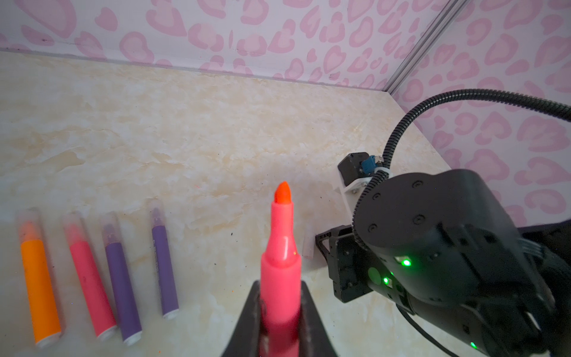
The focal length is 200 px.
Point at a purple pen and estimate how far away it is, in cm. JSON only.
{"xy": [167, 289], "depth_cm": 22.0}
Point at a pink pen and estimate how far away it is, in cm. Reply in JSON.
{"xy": [280, 279], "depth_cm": 6.7}
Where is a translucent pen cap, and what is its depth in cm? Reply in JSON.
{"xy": [108, 220], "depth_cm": 24.4}
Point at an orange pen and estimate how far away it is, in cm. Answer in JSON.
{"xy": [46, 326], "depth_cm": 17.9}
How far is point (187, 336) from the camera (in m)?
0.21
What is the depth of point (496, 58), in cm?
51.5
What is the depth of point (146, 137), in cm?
32.4
